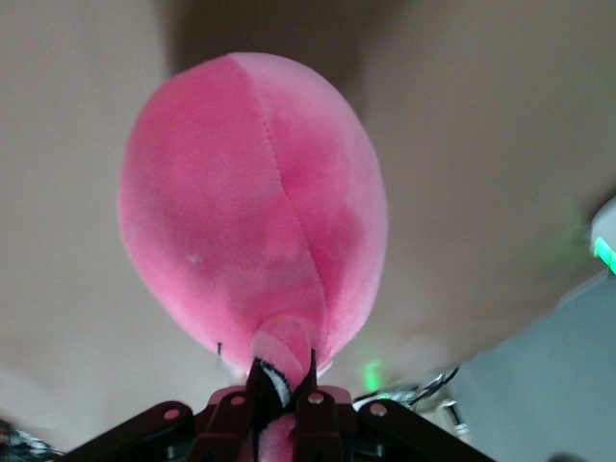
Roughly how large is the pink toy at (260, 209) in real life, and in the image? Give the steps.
Real size ≈ 14.3 cm
Edge pixels: (145, 106), (370, 308)
Apparent size = √((370 - 145)² + (308 - 106)²) = 302 px
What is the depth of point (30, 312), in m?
0.461
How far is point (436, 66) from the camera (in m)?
0.278
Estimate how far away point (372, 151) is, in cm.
19.2
